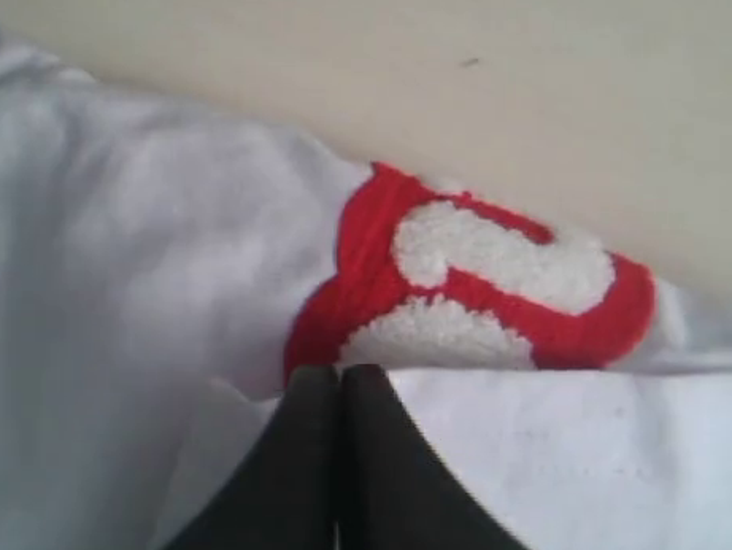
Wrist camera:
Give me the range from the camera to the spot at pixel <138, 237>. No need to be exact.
approx. 0.19 metres
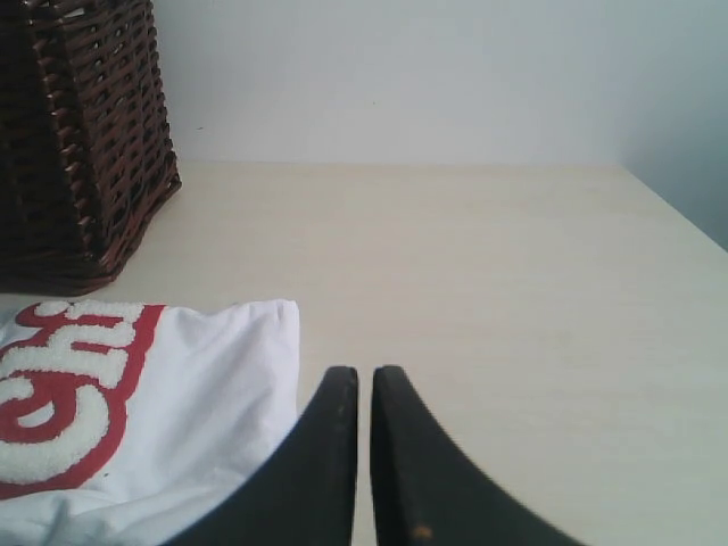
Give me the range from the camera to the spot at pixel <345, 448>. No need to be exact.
approx. 0.08 metres
